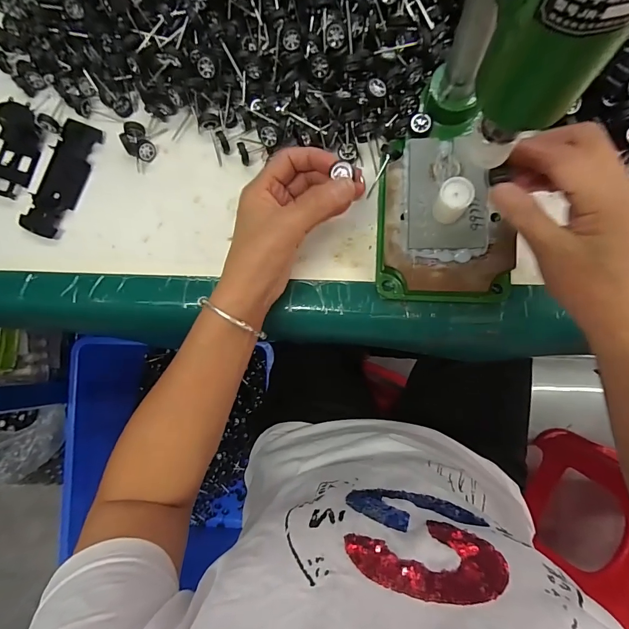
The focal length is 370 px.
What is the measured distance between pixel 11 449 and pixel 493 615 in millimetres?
1172

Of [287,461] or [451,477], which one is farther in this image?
[287,461]

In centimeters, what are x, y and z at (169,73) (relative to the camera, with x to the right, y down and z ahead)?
(-13.6, -22.5, 36.3)

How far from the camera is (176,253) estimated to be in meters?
0.377

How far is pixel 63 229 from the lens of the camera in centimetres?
39.4

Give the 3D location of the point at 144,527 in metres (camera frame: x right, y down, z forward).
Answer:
(-0.138, 0.173, 0.288)

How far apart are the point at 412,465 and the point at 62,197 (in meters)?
0.456

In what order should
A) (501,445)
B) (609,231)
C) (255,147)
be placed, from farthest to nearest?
(501,445) > (255,147) > (609,231)

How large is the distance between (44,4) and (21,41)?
4.6cm

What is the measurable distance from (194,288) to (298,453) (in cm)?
22.2

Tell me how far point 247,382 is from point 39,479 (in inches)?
24.40

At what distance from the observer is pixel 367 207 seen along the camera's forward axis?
1.185 ft

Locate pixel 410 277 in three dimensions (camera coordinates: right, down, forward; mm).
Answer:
(82, -31, 317)

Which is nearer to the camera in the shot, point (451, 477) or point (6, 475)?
point (451, 477)

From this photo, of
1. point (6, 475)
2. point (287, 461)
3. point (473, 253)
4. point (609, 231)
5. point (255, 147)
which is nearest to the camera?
point (609, 231)

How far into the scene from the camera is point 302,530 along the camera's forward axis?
23.8 centimetres

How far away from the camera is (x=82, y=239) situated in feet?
1.288

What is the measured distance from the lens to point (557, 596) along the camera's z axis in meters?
0.196

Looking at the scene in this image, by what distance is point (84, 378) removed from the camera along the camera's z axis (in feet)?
2.885

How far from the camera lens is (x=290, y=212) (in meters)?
0.281

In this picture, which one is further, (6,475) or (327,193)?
(6,475)

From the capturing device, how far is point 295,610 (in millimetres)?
186

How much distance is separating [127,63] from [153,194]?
0.415 ft
